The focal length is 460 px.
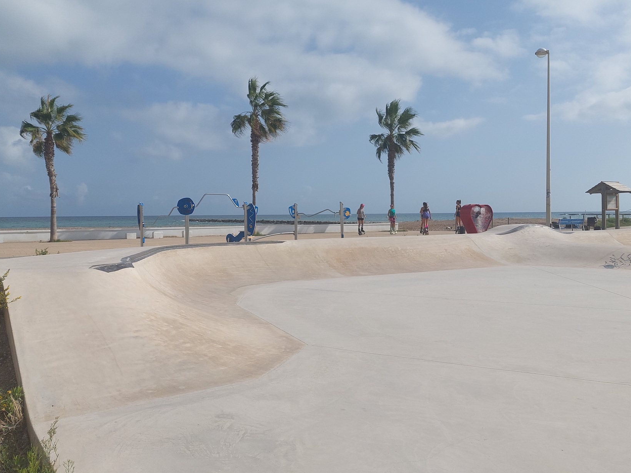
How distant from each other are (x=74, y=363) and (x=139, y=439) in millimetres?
1358

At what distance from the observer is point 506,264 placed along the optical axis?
1358cm

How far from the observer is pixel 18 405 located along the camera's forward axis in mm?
3493

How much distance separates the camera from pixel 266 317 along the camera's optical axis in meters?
6.73

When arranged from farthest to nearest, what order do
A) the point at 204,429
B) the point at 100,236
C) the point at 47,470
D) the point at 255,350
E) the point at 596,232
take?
the point at 100,236
the point at 596,232
the point at 255,350
the point at 204,429
the point at 47,470

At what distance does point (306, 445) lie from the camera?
9.92ft

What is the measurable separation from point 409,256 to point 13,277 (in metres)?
10.1

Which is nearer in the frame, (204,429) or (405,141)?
(204,429)

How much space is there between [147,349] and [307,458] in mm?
2367

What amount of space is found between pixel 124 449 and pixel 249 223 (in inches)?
440

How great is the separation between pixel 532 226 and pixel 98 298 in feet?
49.3

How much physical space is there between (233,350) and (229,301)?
2974 mm

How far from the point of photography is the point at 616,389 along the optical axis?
396 cm

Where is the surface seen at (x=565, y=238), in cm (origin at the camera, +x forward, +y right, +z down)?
(1547, 847, 6)

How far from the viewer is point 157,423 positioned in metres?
3.32

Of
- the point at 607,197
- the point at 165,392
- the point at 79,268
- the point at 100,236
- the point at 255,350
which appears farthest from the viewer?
the point at 100,236

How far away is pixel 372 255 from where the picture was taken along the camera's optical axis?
13056 mm

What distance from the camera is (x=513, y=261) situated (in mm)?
14114

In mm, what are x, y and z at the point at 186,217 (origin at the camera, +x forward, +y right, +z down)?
(12014, -3361, -499)

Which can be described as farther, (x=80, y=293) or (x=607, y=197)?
(x=607, y=197)

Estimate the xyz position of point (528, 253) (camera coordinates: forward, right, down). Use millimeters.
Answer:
(14586, 6776, 530)

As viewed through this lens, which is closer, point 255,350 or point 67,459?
point 67,459

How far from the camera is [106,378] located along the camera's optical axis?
3.96 metres
